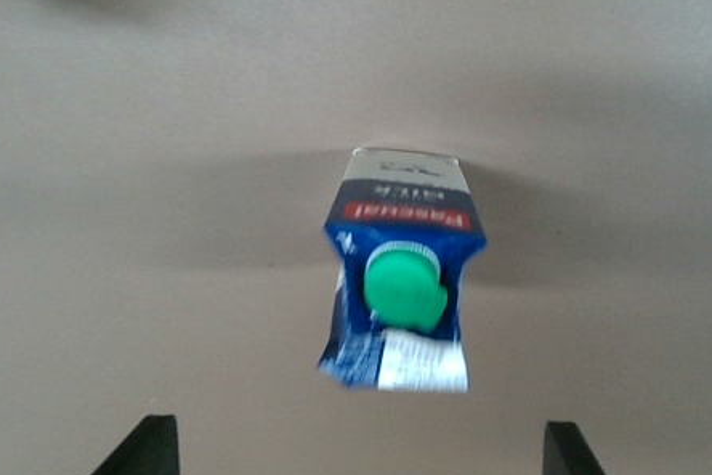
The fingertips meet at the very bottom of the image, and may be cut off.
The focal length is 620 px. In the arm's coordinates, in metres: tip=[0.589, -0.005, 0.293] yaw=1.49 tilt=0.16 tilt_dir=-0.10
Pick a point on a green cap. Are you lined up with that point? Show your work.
Green cap: at (404, 294)
Spot straight below the gripper: (376, 311)
Gap right in the picture ≈ 0.011 m
Gap up in the picture ≈ 0.008 m
Picture right, in the arm's axes = (cos(yaw), sin(yaw)) = (cos(1.49), sin(1.49)) = (0.081, 0.997)
Picture up, in the arm's axes = (-sin(yaw), cos(yaw)) = (-0.997, 0.081)
Move = gap right × picture right + gap up × picture up = 0.011 × (0.081, 0.997) + 0.008 × (-0.997, 0.081) = (-0.007, 0.012) m
Goal = tip + move = (0.589, -0.005) + (-0.007, 0.012) = (0.582, 0.007) m
Length of the move = √((-0.007)² + 0.012²) = 0.014 m
Lined up (within 0.02 m)? 0.014 < 0.02, so yes
